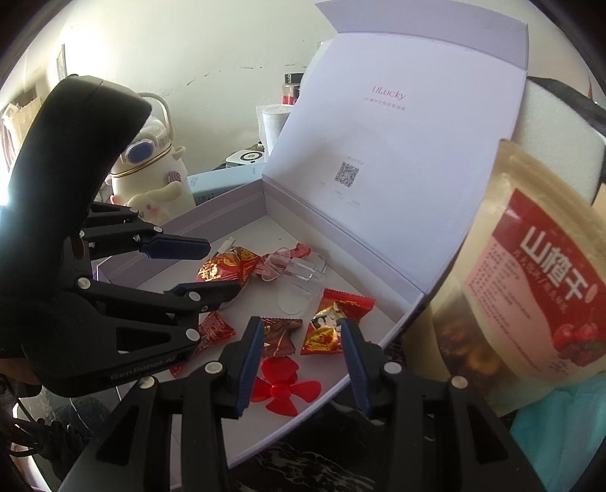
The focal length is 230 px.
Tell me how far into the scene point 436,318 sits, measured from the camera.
around 14.1 cm
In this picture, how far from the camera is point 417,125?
around 14.4 cm
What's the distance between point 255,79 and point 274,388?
around 54.1 cm
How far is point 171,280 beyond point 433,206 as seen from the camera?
around 8.8 cm
